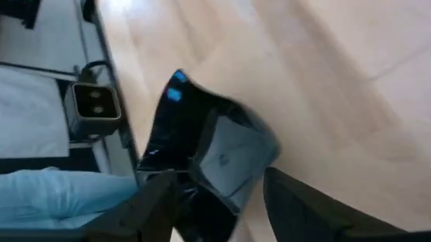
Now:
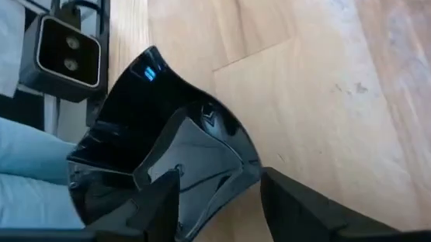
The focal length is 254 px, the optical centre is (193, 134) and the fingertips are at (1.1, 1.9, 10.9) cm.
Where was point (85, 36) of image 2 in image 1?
[101, 86]
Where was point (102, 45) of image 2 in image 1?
[115, 87]
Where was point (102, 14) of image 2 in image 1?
[110, 65]
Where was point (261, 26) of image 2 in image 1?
[204, 35]
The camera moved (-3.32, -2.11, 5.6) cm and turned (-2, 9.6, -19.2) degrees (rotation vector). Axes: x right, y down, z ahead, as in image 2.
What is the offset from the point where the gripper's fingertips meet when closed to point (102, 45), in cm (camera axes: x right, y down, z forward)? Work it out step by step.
In image 1: (115, 87)
Lens distortion: small
Corrected for the turn = (115, 87) rotated by (2, -9.6, 19.2) degrees = (89, 42)
Shift in x = 89 - 102 = -13 px
Pixels from centre = 89 - 193 = -104 px
Depth = (focal length * move right - pixels from centre * move ahead) / shift = (254 * (-3.32) - (-104) * 5.6) / (-13) = (-843.28 - (-582.4)) / (-13) = -260.88 / (-13) = 20.1 cm
Right of the camera = (x - centre x) * depth / focal length = (102 - 193) * 20.1 / 254 = -7.2 cm
Down from the camera = (y - centre y) * depth / focal length = (45 - 134) * 20.1 / 254 = -7.0 cm
Offset = (right, down, depth) - fingertips = (-7.2, -7.0, 20.1) - (1.1, 1.9, 10.9) = (-8.3, -8.9, 9.2) cm
Between the fingers? no
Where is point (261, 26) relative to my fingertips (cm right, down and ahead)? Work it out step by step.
In image 1: (204, 35)
Lens distortion: small
Corrected for the turn = (204, 35) rotated by (2, -9.6, 19.2) degrees = (196, 27)
Shift in x = 196 - 261 = -65 px
Pixels from centre = 196 - 193 = 3 px
Depth = (focal length * move right - pixels from centre * move ahead) / shift = (254 * (-3.32) - 3 * 5.6) / (-65) = (-843.28 - 16.8) / (-65) = -860.08 / (-65) = 13.2 cm
Right of the camera = (x - centre x) * depth / focal length = (261 - 193) * 13.2 / 254 = 3.5 cm
Down from the camera = (y - centre y) * depth / focal length = (26 - 134) * 13.2 / 254 = -5.6 cm
Offset = (right, down, depth) - fingertips = (3.5, -5.6, 13.2) - (1.1, 1.9, 10.9) = (2.4, -7.5, 2.3) cm
Between the fingers? no
